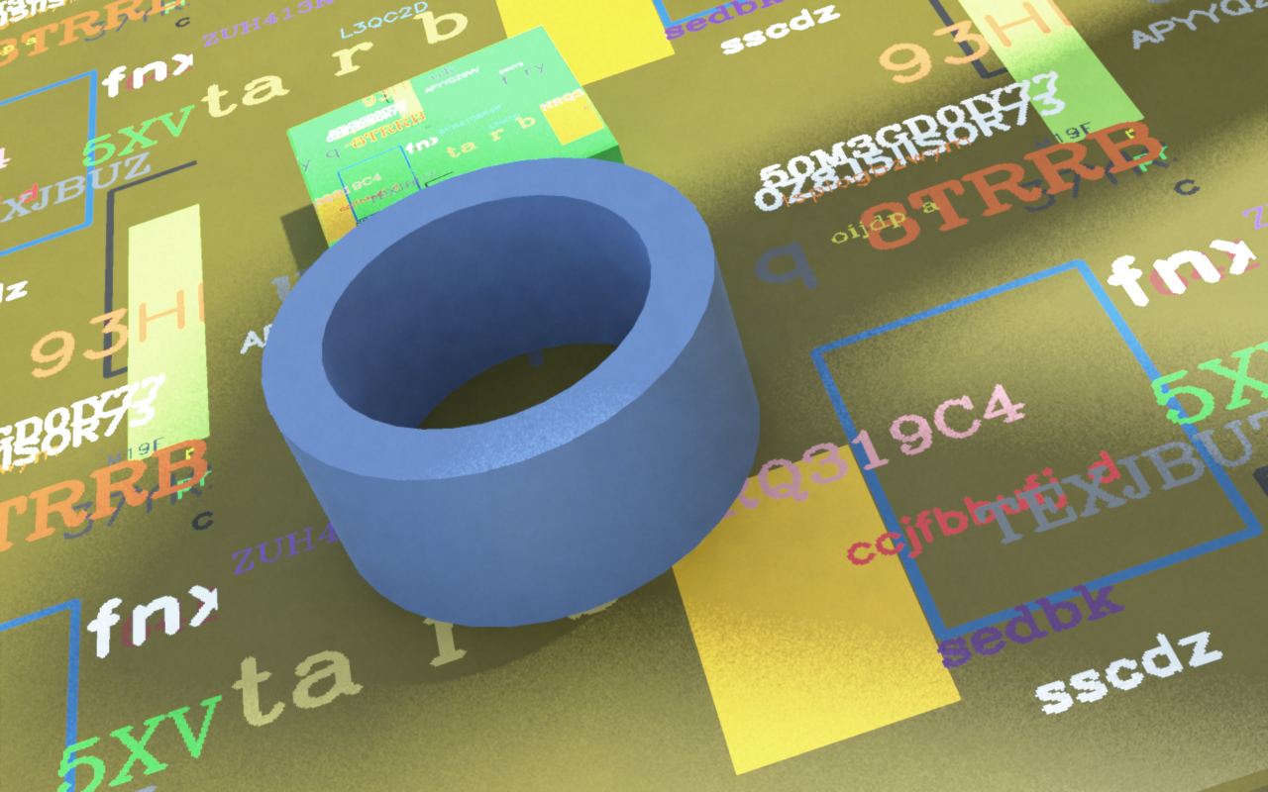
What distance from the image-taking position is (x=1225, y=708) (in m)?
0.340

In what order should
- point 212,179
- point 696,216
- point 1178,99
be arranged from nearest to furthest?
1. point 696,216
2. point 1178,99
3. point 212,179

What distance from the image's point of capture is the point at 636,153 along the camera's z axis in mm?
513

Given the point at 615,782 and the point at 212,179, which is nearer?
the point at 615,782

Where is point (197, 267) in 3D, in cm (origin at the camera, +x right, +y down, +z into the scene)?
(-12.6, -3.7, 52.8)

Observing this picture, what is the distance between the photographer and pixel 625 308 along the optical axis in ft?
1.455

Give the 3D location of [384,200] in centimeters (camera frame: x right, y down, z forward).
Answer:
(-6.6, -5.2, 48.1)

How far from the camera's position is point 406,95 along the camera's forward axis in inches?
20.31

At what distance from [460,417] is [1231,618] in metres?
0.191

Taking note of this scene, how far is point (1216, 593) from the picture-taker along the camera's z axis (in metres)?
0.358

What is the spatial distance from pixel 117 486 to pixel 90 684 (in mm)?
65

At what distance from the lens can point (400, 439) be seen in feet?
1.242

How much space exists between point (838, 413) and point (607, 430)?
74 millimetres

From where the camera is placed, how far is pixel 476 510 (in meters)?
0.373

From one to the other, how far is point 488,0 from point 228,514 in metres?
0.222

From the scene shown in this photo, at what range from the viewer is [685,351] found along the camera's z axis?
0.377 meters

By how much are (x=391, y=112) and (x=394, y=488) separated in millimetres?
171

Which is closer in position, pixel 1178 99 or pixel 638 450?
pixel 638 450

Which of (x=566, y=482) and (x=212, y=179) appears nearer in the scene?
(x=566, y=482)

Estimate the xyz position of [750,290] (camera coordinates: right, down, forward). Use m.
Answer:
(0.029, -0.026, 0.459)

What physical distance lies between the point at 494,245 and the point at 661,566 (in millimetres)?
94

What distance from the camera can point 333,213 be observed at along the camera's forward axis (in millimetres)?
483

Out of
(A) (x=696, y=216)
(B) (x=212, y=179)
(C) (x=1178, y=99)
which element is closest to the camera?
(A) (x=696, y=216)
